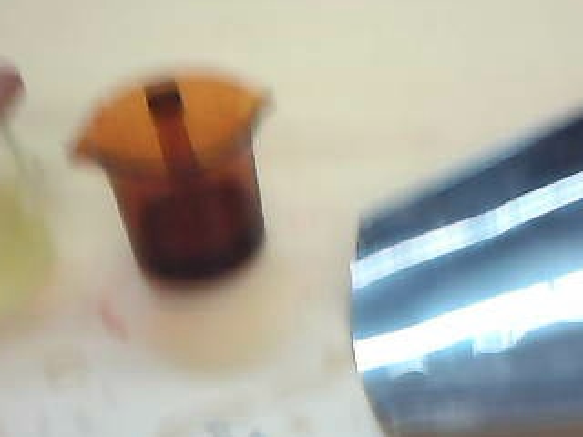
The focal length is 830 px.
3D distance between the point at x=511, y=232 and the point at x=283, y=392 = 0.100 meters.
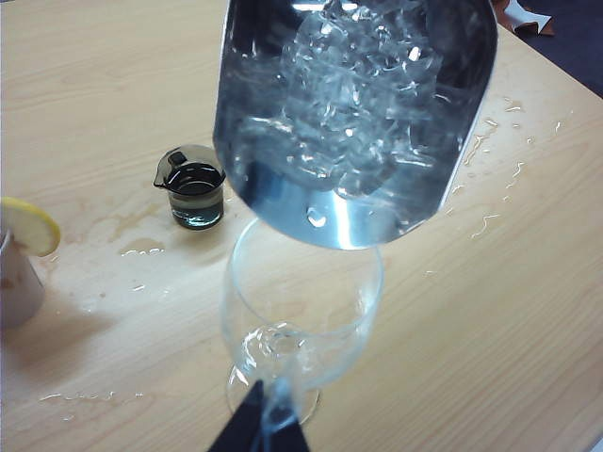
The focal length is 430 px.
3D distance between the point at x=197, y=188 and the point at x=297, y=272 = 0.120 meters.
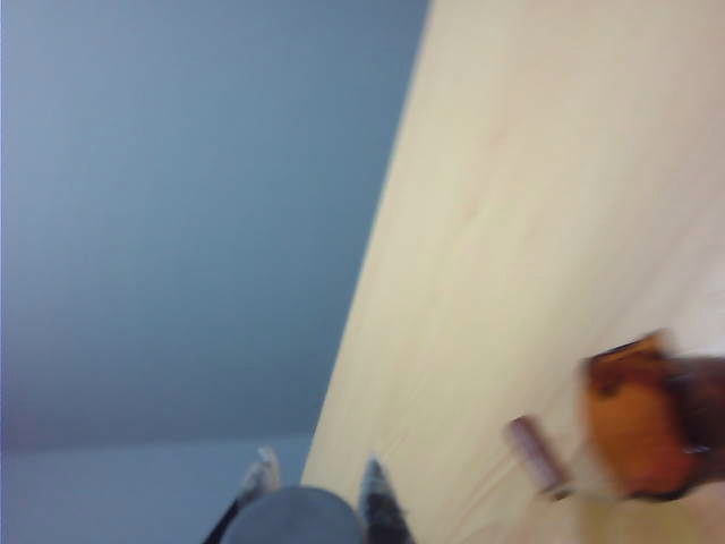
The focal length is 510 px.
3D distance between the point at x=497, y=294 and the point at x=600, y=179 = 0.123 meters.
